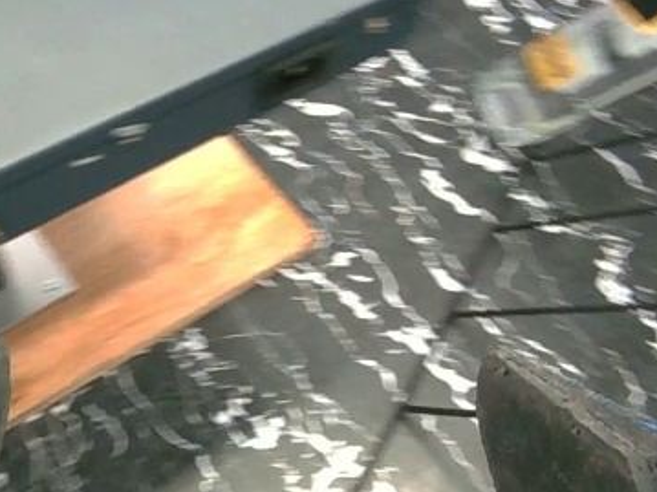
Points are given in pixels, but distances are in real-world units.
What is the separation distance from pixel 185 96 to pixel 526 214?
42.3 cm

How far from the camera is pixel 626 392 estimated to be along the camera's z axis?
0.559m

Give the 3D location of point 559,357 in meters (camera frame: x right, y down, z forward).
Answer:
(0.159, 0.078, 0.568)

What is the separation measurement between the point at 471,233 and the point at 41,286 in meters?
0.322

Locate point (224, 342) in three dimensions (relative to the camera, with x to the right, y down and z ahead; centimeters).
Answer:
(-7.3, 6.7, 54.1)

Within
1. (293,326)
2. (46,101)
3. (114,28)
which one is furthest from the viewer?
(293,326)

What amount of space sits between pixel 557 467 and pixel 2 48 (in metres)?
0.222

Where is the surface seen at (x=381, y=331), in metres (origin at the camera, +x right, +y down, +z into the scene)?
(0.036, 0.061, 0.562)

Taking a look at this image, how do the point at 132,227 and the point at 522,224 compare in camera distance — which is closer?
the point at 132,227

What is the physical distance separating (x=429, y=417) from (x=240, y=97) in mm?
309

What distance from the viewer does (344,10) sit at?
29.3cm

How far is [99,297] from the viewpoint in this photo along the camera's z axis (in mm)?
536

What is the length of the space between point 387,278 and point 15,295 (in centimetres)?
26.4

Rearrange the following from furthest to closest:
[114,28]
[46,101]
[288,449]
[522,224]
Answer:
[522,224], [288,449], [114,28], [46,101]

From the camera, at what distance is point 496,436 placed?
5.58 inches

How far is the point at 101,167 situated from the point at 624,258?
470 mm

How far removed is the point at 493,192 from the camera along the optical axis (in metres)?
0.648

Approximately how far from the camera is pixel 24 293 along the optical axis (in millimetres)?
525

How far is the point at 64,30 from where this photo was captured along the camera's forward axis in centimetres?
26.5

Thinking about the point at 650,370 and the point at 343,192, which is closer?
the point at 650,370

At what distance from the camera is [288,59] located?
292 mm

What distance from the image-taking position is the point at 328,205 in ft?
2.036

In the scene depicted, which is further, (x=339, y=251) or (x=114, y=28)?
(x=339, y=251)
